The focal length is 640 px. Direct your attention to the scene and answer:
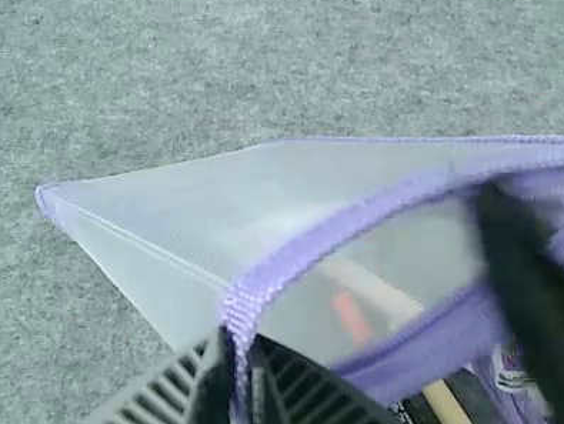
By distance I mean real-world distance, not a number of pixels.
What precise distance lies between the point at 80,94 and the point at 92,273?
0.11 metres

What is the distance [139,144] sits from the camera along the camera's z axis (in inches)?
13.49

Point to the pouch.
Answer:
(190, 216)

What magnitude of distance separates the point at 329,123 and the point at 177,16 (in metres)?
0.12

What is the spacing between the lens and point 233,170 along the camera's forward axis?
0.32 metres

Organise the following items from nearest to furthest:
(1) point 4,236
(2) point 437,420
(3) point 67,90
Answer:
(2) point 437,420 → (1) point 4,236 → (3) point 67,90

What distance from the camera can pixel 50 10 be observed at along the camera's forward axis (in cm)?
39.0

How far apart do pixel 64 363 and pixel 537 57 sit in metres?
0.31

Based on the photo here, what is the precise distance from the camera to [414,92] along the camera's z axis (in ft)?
1.21

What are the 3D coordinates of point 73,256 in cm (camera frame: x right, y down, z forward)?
(-10.0, 2.1, 30.9)

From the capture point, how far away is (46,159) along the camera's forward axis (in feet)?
1.10

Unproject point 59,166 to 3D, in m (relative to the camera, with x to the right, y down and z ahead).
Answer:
(-0.115, -0.023, 0.334)

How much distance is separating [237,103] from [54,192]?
110 millimetres

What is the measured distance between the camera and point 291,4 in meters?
0.40

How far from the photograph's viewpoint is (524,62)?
0.38 metres

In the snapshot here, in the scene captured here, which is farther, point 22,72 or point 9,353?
point 22,72

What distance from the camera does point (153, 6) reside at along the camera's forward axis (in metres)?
0.39

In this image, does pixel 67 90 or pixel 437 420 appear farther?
pixel 67 90
